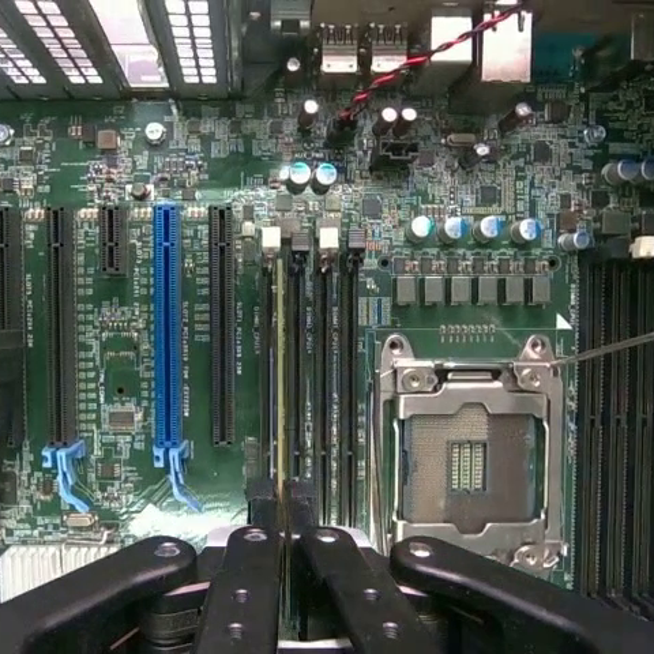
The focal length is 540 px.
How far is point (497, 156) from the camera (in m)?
0.206
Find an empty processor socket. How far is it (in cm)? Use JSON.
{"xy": [470, 450], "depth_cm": 20.9}
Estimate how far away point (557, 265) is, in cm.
20.9
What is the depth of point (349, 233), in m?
0.190
